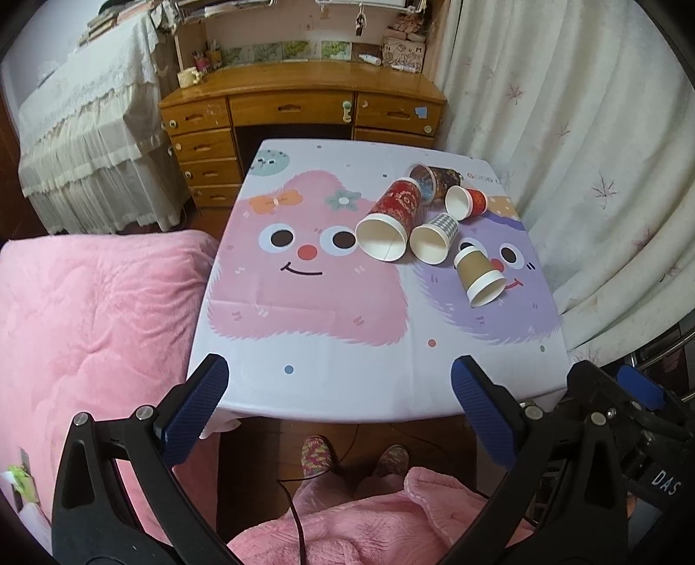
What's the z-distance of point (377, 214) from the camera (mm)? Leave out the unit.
432

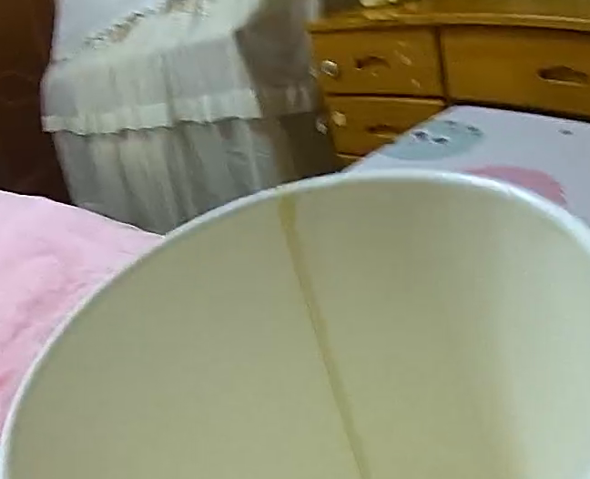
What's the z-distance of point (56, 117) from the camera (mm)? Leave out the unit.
2517

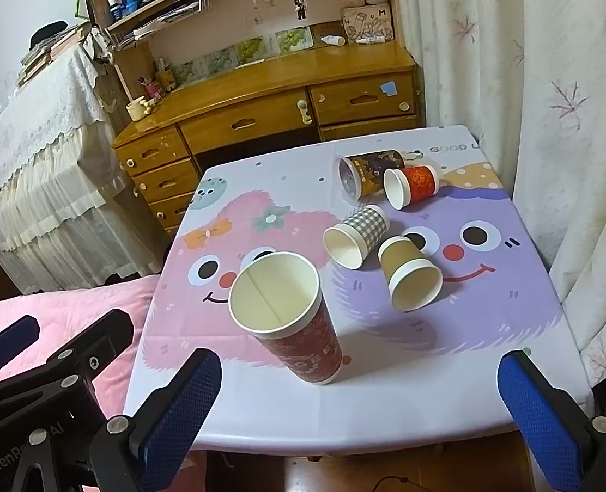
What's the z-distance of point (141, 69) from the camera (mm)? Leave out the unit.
1588

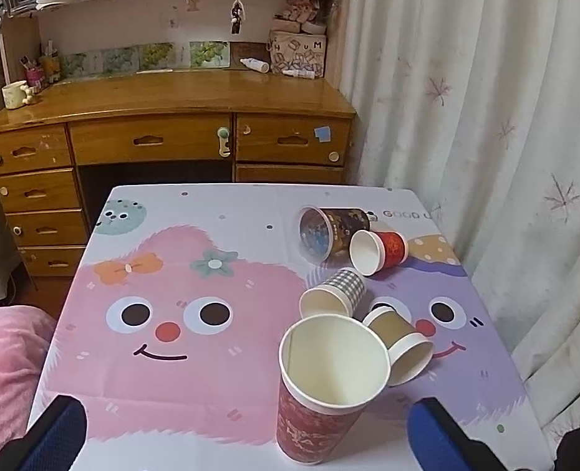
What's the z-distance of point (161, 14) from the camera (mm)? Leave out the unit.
1516

